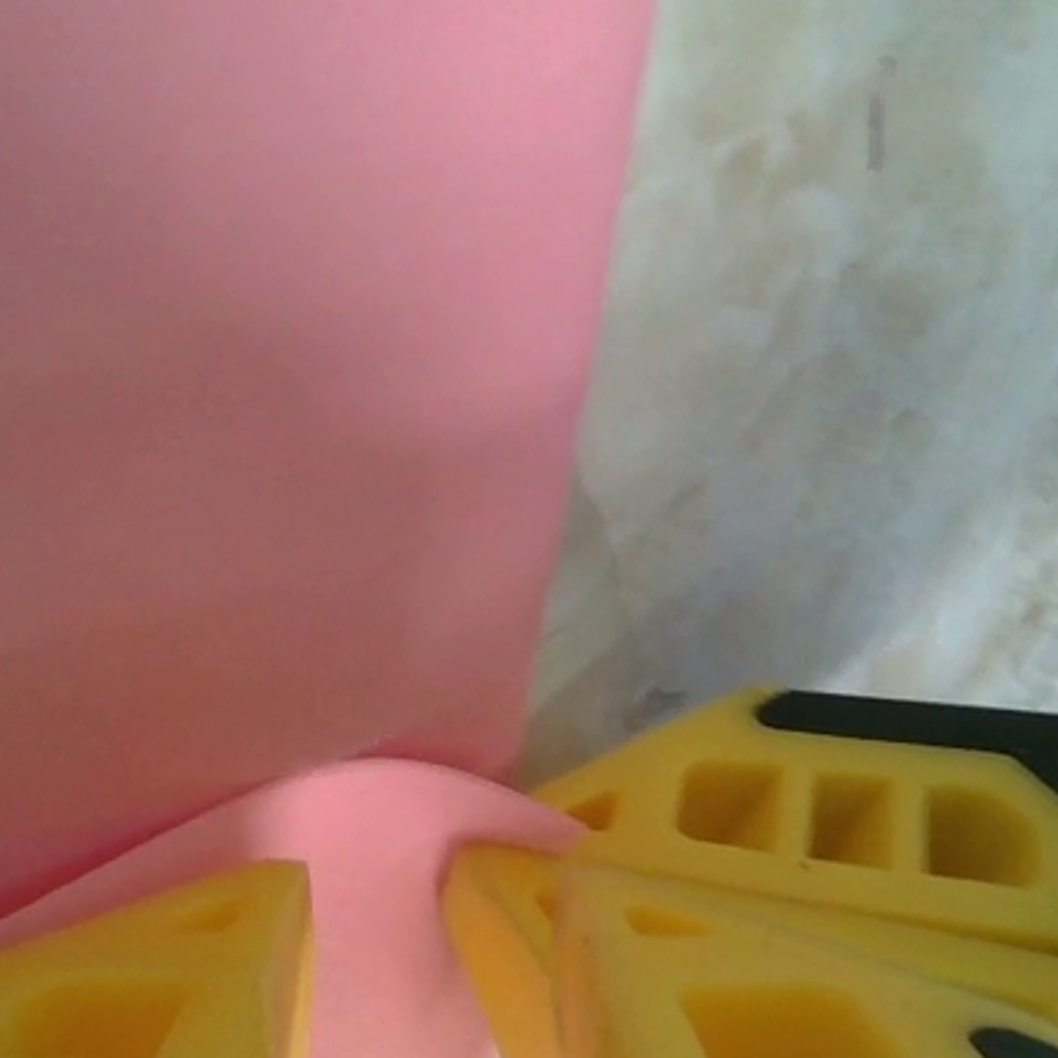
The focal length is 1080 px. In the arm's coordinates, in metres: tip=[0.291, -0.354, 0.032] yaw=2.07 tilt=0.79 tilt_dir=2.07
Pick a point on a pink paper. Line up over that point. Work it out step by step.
Pink paper: pixel (89, 245)
Going straight down, the gripper lands at: (330, 835)
Error right in the image ~ -0.015 m
Error up in the image ~ 0.057 m
Image right, in the arm's axes = (cos(yaw), sin(yaw)) = (cos(2.07), sin(2.07)) = (-0.479, 0.878)
Image up, in the arm's axes = (-sin(yaw), cos(yaw)) = (-0.878, -0.479)
Move = error right * image right + error up * image up = -0.015 * (-0.479, 0.878) + 0.057 * (-0.878, -0.479) = (-0.043, -0.040) m
Target = tip + move = (0.291, -0.354) + (-0.043, -0.040) = (0.248, -0.394) m
Length of the move = sqrt((-0.043)**2 + (-0.040)**2) = 0.059 m
Lined up to begin with (within 0.02 m)? 0.059 >= 0.02, so no
